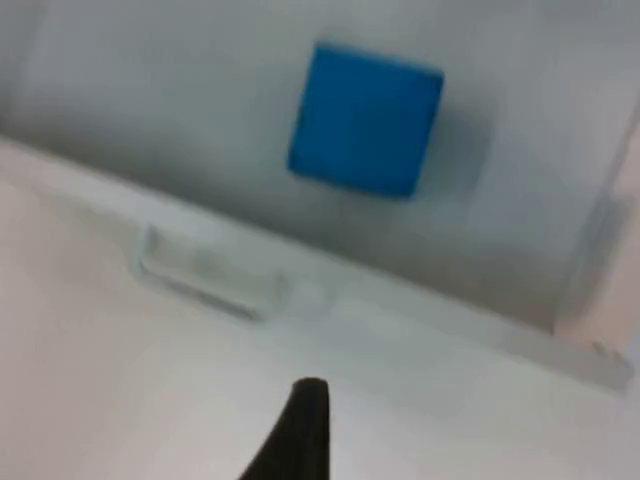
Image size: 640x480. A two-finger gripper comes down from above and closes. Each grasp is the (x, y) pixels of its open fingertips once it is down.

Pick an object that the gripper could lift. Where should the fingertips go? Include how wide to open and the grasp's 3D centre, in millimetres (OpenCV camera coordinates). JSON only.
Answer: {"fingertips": [[273, 117], [444, 163]], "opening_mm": 73, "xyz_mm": [16, -48, 250]}

